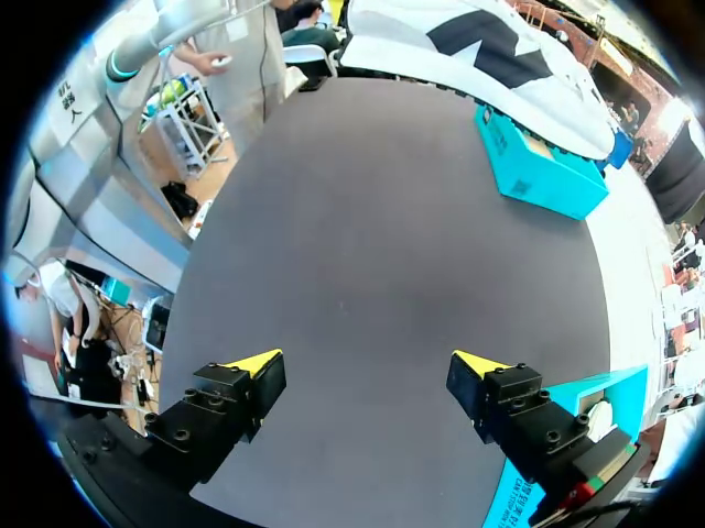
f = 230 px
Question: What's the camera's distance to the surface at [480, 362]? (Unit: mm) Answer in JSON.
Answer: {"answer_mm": 90}

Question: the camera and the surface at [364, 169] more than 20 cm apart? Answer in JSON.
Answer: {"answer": true}

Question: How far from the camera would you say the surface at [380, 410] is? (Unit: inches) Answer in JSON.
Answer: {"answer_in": 11.3}

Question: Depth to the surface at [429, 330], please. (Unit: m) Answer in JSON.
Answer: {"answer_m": 0.333}

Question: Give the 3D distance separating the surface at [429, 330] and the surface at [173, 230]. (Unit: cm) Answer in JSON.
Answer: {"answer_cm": 81.3}

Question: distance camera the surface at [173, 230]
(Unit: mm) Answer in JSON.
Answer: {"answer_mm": 569}

